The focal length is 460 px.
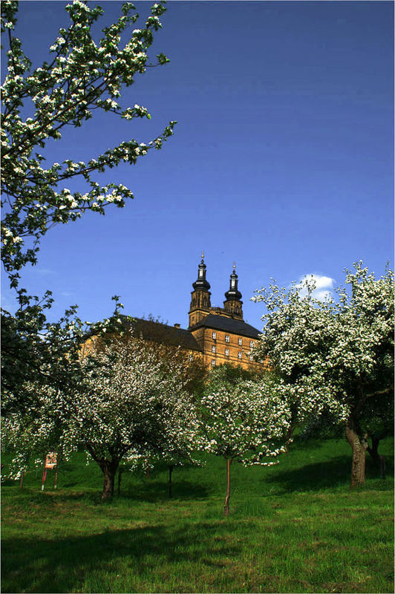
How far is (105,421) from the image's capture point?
31.2m

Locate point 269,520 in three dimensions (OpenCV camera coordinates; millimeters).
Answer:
(2747, 8467, 17453)

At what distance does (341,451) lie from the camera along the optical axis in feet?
136

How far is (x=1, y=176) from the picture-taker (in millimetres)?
9312

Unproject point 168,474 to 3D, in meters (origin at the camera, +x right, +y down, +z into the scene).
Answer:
(-2.65, 15.99, 41.53)

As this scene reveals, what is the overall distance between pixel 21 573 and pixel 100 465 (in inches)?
868

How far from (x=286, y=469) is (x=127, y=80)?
117ft

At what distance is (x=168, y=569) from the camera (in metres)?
10.7

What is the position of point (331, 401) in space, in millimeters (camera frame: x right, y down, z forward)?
(7531, 5862, 25844)

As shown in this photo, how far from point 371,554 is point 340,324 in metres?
16.7

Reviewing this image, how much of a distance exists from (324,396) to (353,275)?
769cm

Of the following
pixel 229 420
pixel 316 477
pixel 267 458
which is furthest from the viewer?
pixel 267 458

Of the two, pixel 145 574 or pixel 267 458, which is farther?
pixel 267 458

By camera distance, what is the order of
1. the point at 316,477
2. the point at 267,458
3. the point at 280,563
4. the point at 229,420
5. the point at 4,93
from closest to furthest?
1. the point at 4,93
2. the point at 280,563
3. the point at 229,420
4. the point at 316,477
5. the point at 267,458

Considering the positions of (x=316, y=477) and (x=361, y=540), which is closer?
(x=361, y=540)

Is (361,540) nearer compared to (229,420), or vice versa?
(361,540)

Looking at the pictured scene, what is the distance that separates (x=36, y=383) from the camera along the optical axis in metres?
12.4

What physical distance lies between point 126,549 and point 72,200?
10002mm

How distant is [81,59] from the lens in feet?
29.3

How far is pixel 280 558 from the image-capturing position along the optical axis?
11.5 metres

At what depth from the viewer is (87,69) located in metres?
9.03

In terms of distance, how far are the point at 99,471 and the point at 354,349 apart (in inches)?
1122

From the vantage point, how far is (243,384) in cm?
6012
